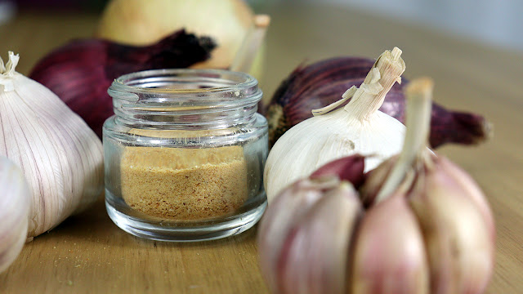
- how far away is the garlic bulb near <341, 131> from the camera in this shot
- 0.274 meters
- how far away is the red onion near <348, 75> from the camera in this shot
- 0.328 meters
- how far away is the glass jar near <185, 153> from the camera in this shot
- 0.280 meters
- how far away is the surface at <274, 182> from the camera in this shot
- 0.277 meters
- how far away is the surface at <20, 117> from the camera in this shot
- 0.286 meters
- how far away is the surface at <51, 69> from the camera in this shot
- 0.363 meters
